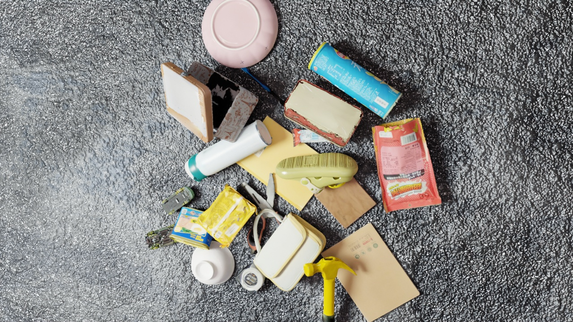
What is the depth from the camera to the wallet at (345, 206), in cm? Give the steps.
Edge pixels: (325, 187), (354, 221)
Actual size across the line of sight ≈ 10.7 cm
Apparent size = √((354 − 325)² + (221 − 187)²) = 45 px
Focal length ≈ 410 px
Distance = focal length × actual size / apparent size = 410 × 10.7 / 45 = 97.5 cm
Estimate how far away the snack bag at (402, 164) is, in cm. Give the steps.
Edge pixels: (398, 120), (413, 207)
Actual size across the line of sight ≈ 20.1 cm
Apparent size = √((413 − 398)² + (207 − 120)²) = 88 px
Distance = focal length × actual size / apparent size = 410 × 20.1 / 88 = 93.6 cm
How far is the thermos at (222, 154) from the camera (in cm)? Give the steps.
Edge pixels: (187, 174), (267, 129)
Actual size across the line of sight ≈ 22.4 cm
Apparent size = √((267 − 187)² + (174 − 129)²) = 92 px
Distance = focal length × actual size / apparent size = 410 × 22.4 / 92 = 99.8 cm
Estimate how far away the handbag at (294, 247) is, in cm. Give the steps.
Edge pixels: (310, 224), (268, 279)
Actual size across the line of sight ≈ 16.6 cm
Apparent size = √((310 − 268)² + (279 − 224)²) = 69 px
Distance = focal length × actual size / apparent size = 410 × 16.6 / 69 = 98.6 cm
